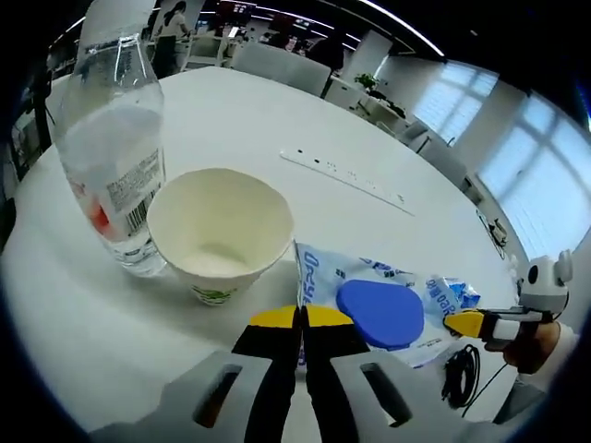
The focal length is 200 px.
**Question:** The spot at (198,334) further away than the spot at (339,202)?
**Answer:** No.

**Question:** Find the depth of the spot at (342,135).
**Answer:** About 47.4 cm.

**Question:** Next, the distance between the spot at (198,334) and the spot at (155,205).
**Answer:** About 9.6 cm.

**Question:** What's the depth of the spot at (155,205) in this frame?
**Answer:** About 7.4 cm.

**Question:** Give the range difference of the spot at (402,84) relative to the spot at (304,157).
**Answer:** About 326.3 cm.

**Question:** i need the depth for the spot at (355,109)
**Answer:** About 395.6 cm.

